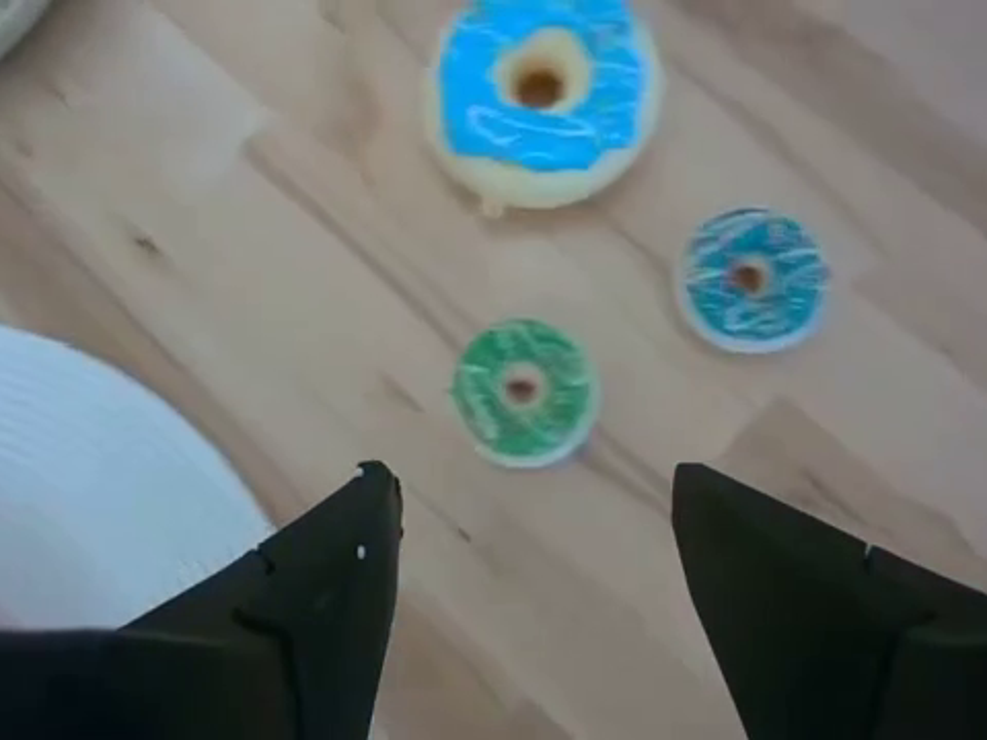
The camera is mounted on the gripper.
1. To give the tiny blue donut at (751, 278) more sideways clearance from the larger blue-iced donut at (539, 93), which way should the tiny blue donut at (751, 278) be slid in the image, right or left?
Right.
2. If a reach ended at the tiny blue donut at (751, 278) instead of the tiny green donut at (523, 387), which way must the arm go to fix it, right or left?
Left.
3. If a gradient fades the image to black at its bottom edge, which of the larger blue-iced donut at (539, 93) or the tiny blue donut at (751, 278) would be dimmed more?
The tiny blue donut.
